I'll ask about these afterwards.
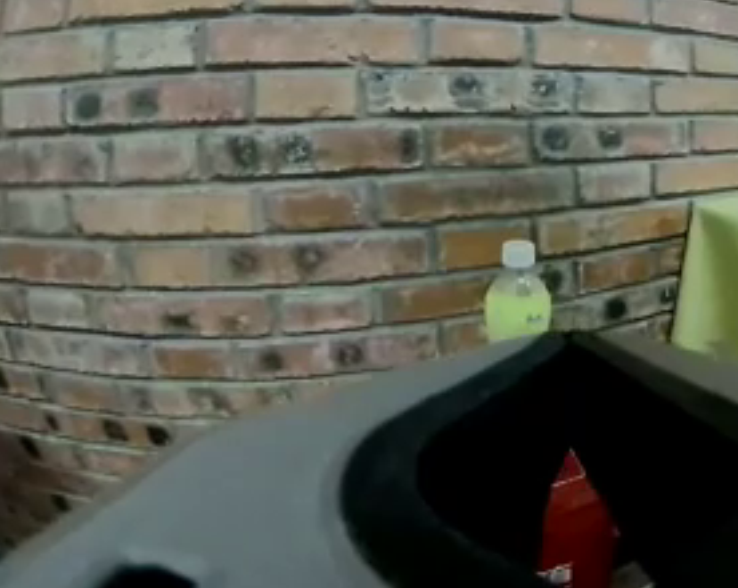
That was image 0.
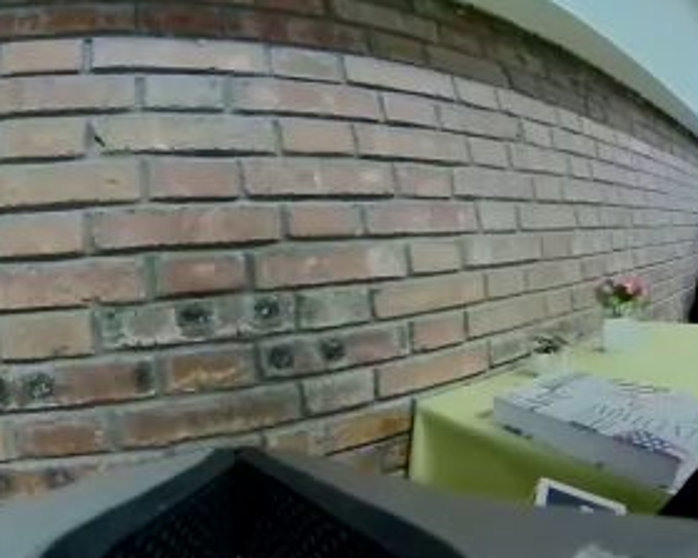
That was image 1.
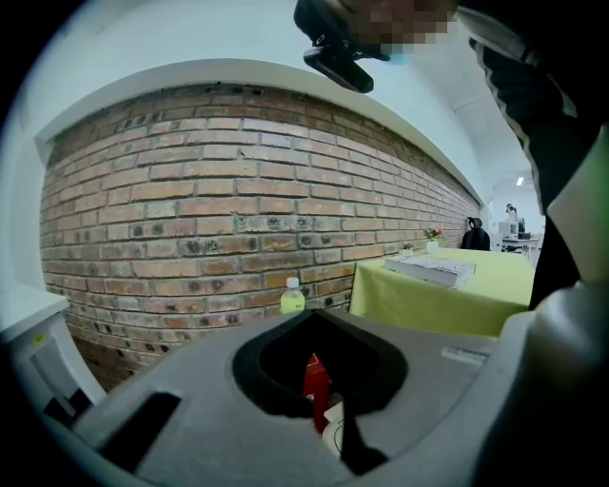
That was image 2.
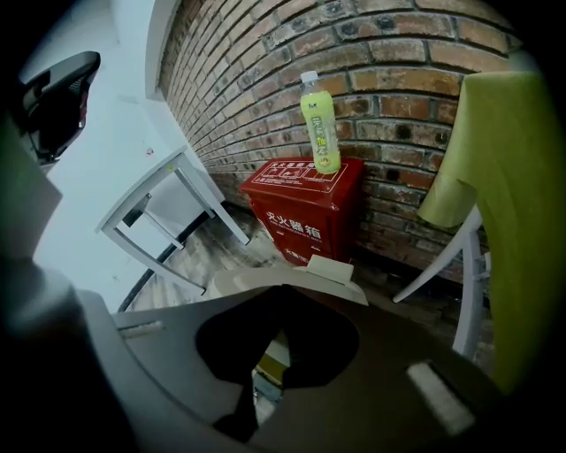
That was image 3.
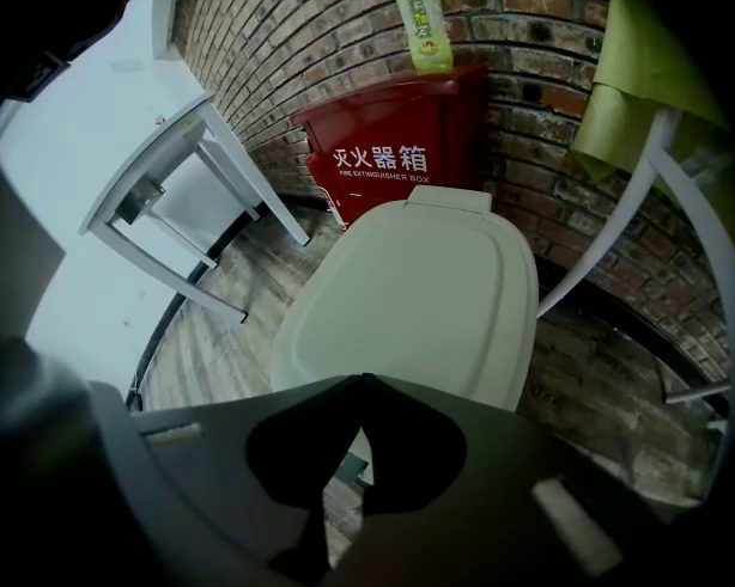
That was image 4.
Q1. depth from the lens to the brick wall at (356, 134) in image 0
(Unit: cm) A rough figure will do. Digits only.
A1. 42

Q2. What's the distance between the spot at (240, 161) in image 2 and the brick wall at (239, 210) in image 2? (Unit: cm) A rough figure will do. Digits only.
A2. 16

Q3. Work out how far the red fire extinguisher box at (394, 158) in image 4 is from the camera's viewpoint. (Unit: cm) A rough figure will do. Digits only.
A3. 26

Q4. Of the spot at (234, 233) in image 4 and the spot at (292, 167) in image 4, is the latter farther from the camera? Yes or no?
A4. No

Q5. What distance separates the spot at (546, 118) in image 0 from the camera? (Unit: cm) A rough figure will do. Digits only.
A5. 40

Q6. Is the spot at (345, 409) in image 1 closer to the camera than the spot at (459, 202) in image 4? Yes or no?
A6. No

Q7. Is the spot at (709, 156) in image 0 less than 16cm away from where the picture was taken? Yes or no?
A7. No

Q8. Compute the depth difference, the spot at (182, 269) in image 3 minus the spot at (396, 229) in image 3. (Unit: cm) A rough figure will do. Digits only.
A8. 65

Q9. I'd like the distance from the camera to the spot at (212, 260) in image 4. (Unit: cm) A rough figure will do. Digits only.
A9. 110

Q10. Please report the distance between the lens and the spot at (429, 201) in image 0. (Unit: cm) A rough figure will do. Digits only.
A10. 44

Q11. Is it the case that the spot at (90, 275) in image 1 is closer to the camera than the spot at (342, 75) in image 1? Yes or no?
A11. Yes

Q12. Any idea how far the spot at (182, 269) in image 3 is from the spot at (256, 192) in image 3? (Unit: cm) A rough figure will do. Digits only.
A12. 120

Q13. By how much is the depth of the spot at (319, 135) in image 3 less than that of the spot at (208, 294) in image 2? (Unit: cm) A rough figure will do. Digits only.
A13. 13

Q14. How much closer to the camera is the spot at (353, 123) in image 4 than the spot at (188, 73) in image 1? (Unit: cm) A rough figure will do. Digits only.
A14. 17

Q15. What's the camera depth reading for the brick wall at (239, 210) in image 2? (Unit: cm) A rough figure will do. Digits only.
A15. 40

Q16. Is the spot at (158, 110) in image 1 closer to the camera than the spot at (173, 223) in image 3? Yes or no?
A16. Yes

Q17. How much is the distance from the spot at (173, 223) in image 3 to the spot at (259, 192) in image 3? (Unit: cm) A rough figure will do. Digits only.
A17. 142

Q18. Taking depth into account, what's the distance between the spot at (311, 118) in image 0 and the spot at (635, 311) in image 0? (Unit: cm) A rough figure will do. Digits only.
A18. 48

